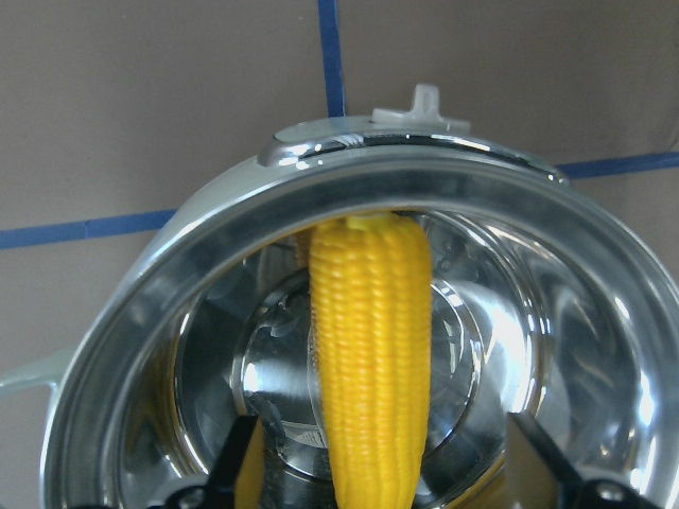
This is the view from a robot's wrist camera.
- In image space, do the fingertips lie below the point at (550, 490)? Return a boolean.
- false
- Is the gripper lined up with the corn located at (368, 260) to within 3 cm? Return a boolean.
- false
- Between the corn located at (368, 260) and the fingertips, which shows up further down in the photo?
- the fingertips
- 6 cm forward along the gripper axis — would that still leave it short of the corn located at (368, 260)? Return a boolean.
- false
